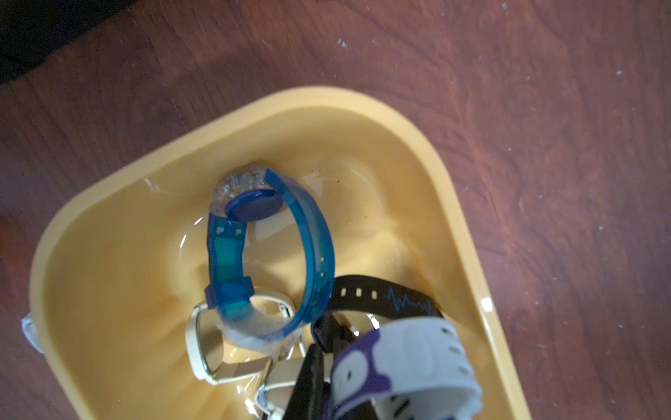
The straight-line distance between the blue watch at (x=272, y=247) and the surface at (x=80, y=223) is 85 mm.
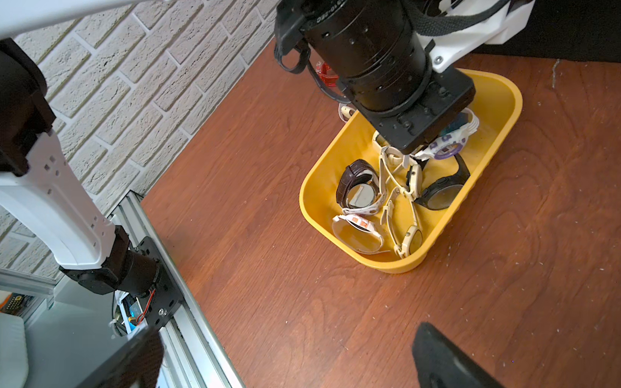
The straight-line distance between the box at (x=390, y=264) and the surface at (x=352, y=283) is 85 mm.
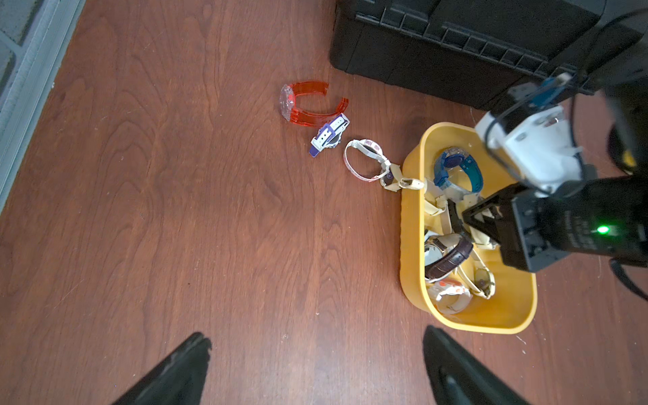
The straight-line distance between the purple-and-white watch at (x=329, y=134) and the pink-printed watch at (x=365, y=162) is 78 mm.
